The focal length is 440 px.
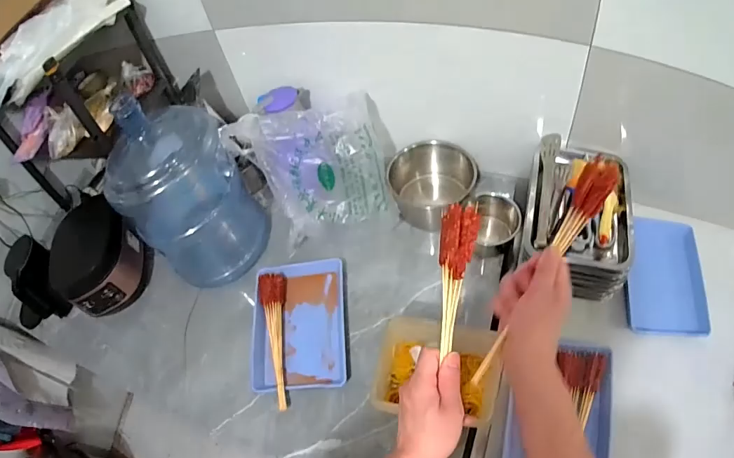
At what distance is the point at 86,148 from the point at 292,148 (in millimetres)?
604

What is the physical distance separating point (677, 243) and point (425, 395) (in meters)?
0.764

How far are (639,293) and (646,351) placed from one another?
12.7 centimetres

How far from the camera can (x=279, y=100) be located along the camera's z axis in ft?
3.008

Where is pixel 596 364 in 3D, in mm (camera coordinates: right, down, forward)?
(416, 242, 684)

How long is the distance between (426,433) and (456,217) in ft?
0.745

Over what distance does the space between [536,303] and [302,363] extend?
0.568 m

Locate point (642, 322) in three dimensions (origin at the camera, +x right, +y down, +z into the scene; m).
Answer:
(0.536, 0.174, 0.709)

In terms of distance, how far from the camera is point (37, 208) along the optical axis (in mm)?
1250

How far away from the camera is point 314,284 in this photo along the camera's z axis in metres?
0.946

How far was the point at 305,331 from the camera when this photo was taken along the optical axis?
88.1 centimetres

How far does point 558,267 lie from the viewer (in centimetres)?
43.1

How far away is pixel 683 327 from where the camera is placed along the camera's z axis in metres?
0.688

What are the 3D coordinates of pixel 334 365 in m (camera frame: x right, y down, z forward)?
(-0.068, 0.267, 0.825)

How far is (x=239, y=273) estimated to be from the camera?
1034mm

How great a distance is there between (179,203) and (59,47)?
0.496 metres

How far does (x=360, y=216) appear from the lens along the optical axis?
896 mm

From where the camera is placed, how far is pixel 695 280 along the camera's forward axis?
73.3 cm
